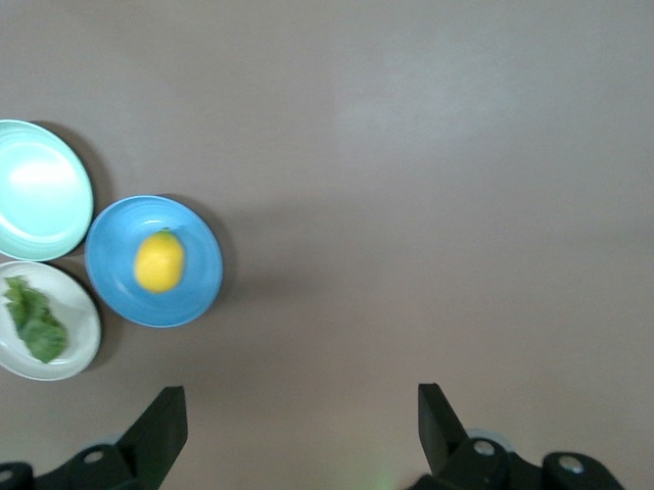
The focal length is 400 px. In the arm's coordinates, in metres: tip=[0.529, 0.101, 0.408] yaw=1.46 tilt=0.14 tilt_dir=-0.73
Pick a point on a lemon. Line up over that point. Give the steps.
Lemon: at (159, 255)
Spot straight below the gripper: (341, 223)
Error right in the image ~ -0.240 m
Error up in the image ~ -0.033 m
Image right, in the arm's axes = (cos(yaw), sin(yaw)) = (cos(1.46), sin(1.46)) = (0.111, 0.994)
Image up, in the arm's axes = (-sin(yaw), cos(yaw)) = (-0.994, 0.111)
Move = error right * image right + error up * image up = -0.240 * (0.111, 0.994) + (-0.033) * (-0.994, 0.111) = (0.006, -0.242) m
New position = tip + move = (0.529, 0.101) + (0.006, -0.242) = (0.535, -0.141) m
Distance to move = sqrt(0.006**2 + (-0.242)**2) = 0.242 m
Lined up before the move (within 0.02 m)? 0.242 >= 0.02, so no
